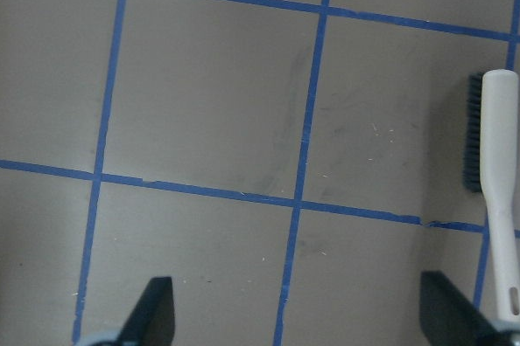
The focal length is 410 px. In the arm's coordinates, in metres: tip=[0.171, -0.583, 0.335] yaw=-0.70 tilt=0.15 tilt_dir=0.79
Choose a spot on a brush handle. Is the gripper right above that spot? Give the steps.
Brush handle: pixel (500, 83)
Spot straight below the gripper: (273, 198)
Gap right in the image ≈ 0.248 m
Gap up in the image ≈ 0.125 m
Image right, in the arm's axes = (cos(yaw), sin(yaw)) = (cos(-0.70), sin(-0.70)) = (0.765, -0.644)
Image up, in the arm's axes = (-sin(yaw), cos(yaw)) = (0.644, 0.765)
Move = gap right * image right + gap up * image up = 0.248 * (0.765, -0.644) + 0.125 * (0.644, 0.765) = (0.270, -0.064) m
Target = tip + move = (0.171, -0.583) + (0.270, -0.064) = (0.441, -0.647) m
Length of the move = sqrt(0.270^2 + (-0.064)^2) = 0.277 m
Lined up (within 0.02 m)? 0.277 >= 0.02, so no
